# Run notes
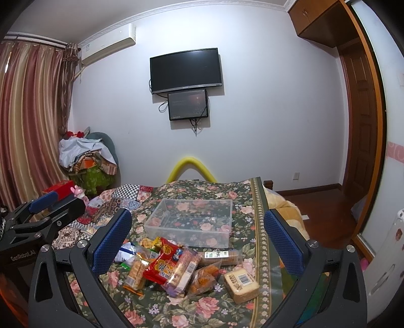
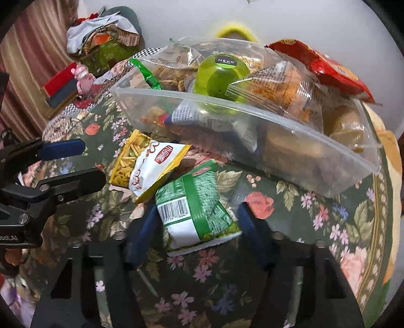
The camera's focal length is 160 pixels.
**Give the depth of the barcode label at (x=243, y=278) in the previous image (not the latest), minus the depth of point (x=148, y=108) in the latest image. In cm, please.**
12.6 cm

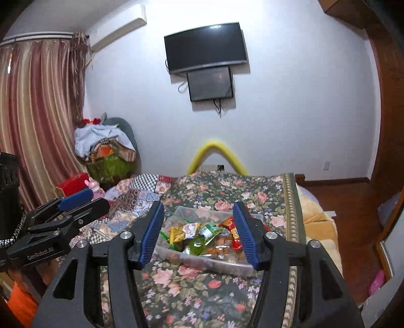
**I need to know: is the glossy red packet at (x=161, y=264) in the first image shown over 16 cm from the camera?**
yes

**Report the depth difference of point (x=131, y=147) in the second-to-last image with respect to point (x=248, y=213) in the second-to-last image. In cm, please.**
about 4.1 cm

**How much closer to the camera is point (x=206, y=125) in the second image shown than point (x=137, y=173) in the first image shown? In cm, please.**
168.4 cm

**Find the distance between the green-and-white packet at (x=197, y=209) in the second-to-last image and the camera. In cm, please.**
about 8.8 cm

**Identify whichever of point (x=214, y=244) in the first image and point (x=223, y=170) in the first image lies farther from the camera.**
point (x=223, y=170) in the first image

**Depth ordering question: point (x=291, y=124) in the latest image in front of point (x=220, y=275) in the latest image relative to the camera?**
no

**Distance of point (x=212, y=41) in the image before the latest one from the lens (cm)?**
about 17.2 cm

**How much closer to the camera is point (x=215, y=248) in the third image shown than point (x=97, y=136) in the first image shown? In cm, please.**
132.3 cm

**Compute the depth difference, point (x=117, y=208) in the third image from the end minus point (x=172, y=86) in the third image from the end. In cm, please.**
about -38.6 cm

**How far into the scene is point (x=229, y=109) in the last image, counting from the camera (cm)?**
about 135.7 cm

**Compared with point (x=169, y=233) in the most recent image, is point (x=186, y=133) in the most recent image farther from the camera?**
yes

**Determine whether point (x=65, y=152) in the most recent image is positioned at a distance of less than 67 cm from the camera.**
no

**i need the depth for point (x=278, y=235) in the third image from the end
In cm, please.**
about 8.5 cm

